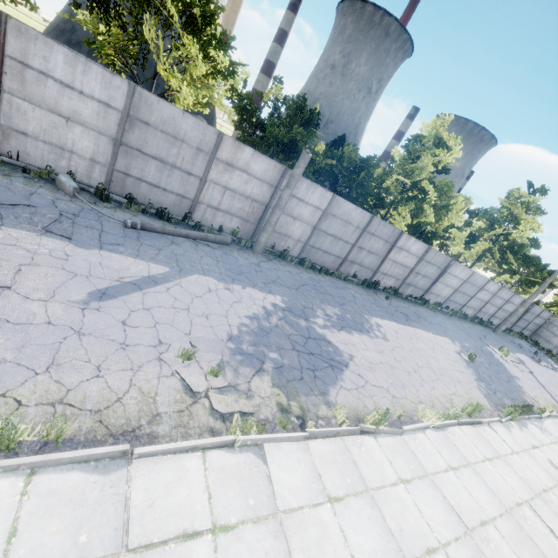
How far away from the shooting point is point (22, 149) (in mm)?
8742

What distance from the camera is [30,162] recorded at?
8.98m

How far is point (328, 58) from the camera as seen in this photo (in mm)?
76625

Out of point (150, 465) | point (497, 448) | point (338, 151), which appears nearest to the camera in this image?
point (150, 465)

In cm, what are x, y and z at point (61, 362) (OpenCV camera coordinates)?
(-334, 128, 429)

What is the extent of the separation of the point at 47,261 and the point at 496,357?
75.0ft

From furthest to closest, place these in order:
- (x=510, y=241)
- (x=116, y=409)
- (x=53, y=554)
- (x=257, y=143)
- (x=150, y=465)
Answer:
(x=510, y=241), (x=257, y=143), (x=116, y=409), (x=150, y=465), (x=53, y=554)

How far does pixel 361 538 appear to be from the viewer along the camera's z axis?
14.0 feet

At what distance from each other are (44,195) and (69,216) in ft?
4.07

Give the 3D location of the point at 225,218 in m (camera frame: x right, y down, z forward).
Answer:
(-2.35, -2.66, 12.25)

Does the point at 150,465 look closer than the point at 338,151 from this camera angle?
Yes

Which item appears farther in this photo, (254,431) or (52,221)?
(52,221)

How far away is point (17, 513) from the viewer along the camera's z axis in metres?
2.82

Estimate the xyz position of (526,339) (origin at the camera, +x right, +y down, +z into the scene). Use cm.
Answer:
(2713, 665, 3062)

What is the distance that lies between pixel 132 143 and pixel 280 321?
7.93m

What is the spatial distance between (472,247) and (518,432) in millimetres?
19980

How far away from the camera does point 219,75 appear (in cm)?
1364

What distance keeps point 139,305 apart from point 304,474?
465cm

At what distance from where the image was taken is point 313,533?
3.99 metres

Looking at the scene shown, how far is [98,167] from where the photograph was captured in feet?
31.7

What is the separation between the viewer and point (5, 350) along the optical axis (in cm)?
405

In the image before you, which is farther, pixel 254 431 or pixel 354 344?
pixel 354 344

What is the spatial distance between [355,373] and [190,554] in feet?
19.3
